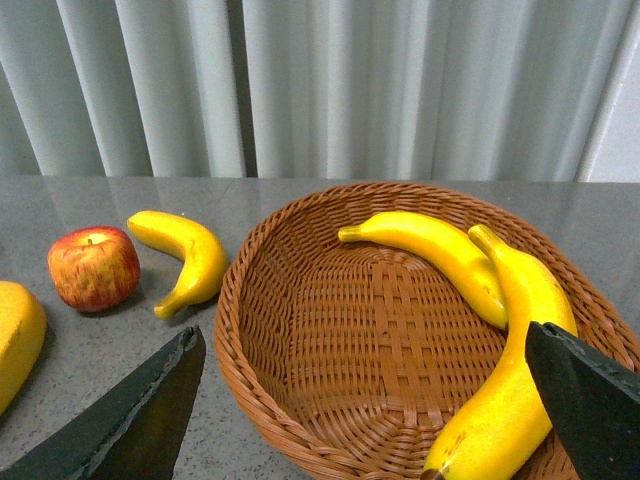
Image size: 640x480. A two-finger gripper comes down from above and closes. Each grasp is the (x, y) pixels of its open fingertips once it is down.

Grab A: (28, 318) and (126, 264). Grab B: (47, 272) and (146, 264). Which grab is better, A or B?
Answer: B

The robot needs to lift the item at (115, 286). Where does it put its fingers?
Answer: [[39, 288], [149, 255]]

